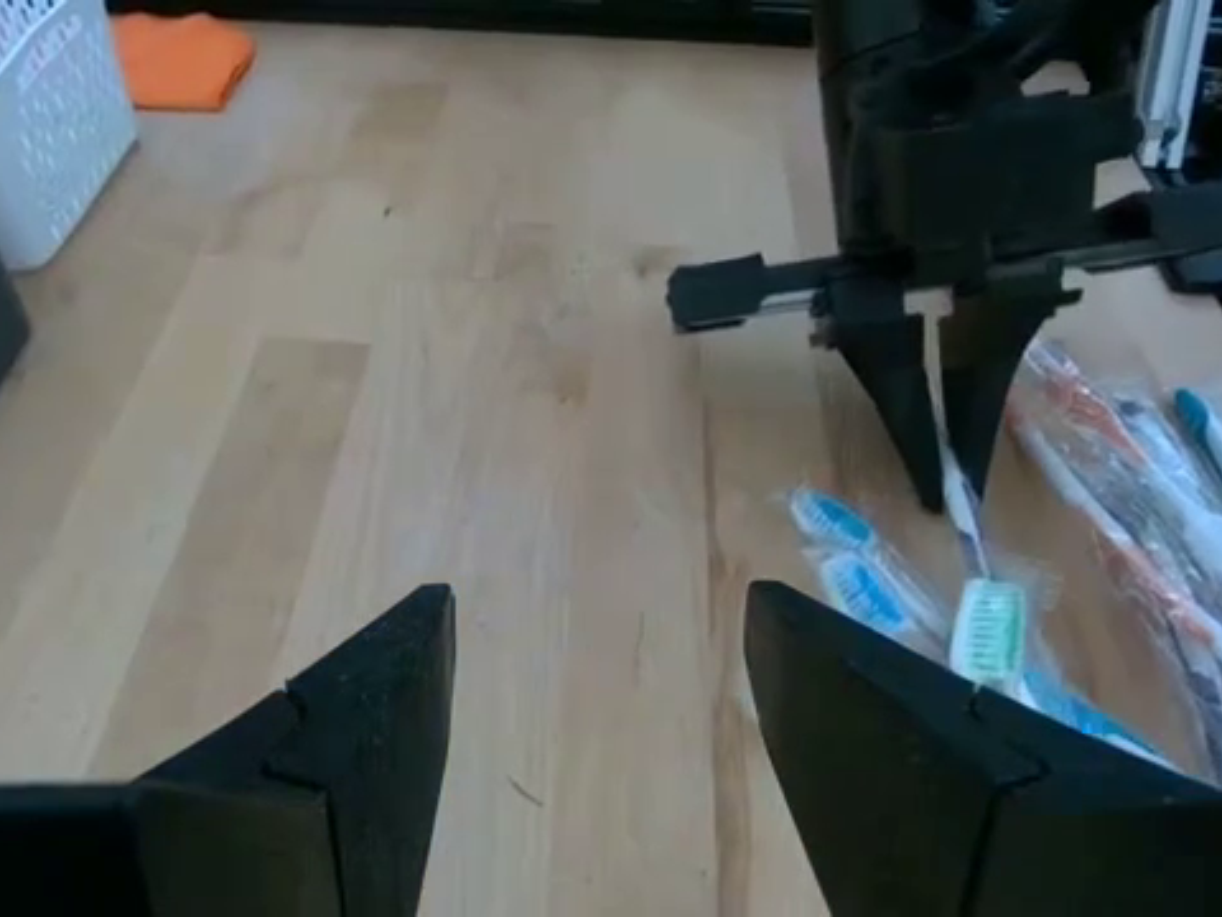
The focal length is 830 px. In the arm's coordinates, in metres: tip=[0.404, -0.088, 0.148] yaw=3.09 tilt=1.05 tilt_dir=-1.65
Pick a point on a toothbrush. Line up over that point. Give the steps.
Toothbrush: at (831, 523)
Where the gripper would land: (539, 889)
Offset right in the picture ≈ 0.106 m
Offset up in the picture ≈ 0.117 m
Picture right, in the arm's axes = (cos(yaw), sin(yaw)) = (cos(3.09), sin(3.09)) = (-0.999, 0.052)
Picture up, in the arm's axes = (-sin(yaw), cos(yaw)) = (-0.052, -0.999)
Move = offset right * picture right + offset up * picture up = 0.106 * (-0.999, 0.052) + 0.117 * (-0.052, -0.999) = (-0.112, -0.111) m
Target = tip + move = (0.404, -0.088) + (-0.112, -0.111) = (0.292, -0.199) m
Distance to move = sqrt((-0.112)^2 + (-0.111)^2) = 0.158 m
Lined up before the move (within 0.02 m)? 0.158 >= 0.02, so no
